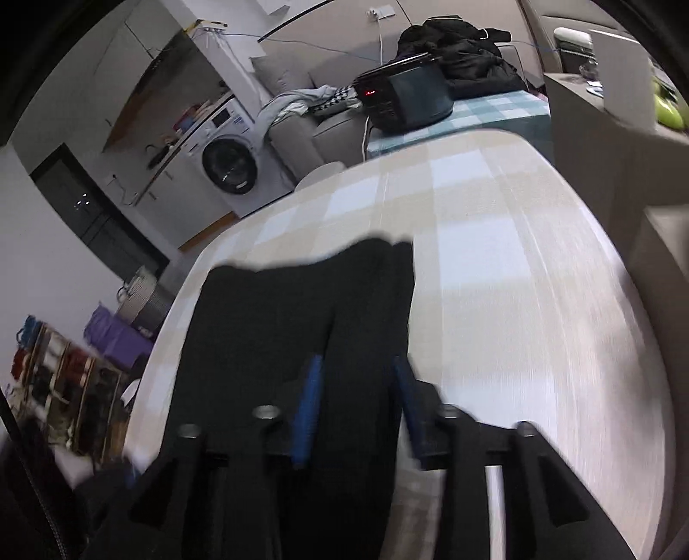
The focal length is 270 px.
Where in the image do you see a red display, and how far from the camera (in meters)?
(370, 92), 0.661 meters

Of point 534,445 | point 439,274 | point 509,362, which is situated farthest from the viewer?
point 439,274

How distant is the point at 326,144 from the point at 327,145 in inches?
0.54

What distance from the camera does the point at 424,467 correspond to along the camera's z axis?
6.3 centimetres

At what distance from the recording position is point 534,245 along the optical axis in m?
0.181

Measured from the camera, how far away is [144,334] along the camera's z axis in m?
1.415

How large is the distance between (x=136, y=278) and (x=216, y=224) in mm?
1308

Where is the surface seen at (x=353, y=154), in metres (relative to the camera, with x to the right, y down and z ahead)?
(0.011, -0.851, 1.447)

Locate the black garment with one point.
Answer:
(296, 328)

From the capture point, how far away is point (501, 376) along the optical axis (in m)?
0.142

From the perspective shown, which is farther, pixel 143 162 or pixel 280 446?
pixel 143 162

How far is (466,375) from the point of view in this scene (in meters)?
0.154

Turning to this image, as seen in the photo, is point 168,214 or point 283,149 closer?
point 283,149

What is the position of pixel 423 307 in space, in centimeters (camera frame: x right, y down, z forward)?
(5.6, 0.9, 20.4)

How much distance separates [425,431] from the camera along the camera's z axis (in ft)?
0.229

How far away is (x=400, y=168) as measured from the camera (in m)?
0.366

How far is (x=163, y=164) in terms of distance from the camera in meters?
1.911

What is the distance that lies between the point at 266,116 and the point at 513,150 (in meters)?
1.584

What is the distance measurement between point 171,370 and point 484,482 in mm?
464
